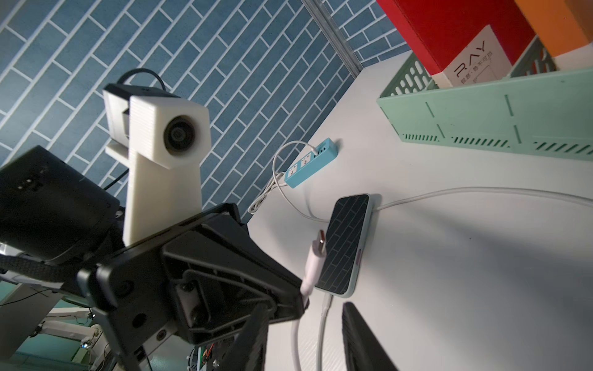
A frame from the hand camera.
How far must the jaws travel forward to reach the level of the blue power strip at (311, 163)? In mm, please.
Roughly 428 millimetres.
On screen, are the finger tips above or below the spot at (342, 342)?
The finger tips appear above the spot at (342, 342) in the image.
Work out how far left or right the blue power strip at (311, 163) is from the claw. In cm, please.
That's 2.7 centimetres right.
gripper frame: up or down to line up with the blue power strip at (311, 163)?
It's down.
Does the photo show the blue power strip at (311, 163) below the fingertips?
No.
